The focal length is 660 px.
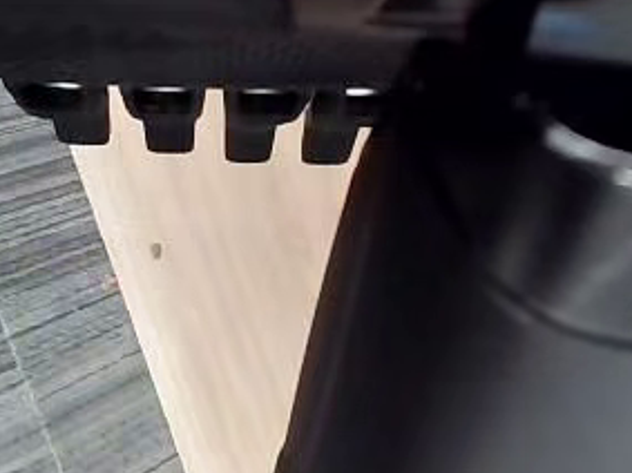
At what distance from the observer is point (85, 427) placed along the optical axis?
0.595 m

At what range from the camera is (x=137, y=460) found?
2.061 feet

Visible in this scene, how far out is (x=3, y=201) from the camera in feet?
1.812

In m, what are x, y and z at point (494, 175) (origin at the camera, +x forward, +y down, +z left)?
(0.043, -0.004, -0.011)

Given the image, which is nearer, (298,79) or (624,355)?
(624,355)

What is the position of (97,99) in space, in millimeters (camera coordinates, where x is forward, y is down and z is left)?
(114, -24, 39)

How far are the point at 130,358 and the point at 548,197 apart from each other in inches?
24.77

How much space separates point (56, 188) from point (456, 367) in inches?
23.38

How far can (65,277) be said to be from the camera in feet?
1.927

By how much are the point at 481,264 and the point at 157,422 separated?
25.58 inches

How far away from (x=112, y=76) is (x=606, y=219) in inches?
2.29

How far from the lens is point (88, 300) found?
60.0 centimetres

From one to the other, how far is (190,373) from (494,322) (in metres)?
0.572

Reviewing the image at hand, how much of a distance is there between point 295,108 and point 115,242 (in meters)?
0.530

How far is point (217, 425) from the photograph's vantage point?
0.589 m

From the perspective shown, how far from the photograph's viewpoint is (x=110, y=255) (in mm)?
614

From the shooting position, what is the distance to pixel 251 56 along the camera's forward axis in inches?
2.50

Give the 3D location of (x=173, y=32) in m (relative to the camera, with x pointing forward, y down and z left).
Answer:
(0.057, -0.018, 0.013)

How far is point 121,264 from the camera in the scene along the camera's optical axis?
24.06 inches
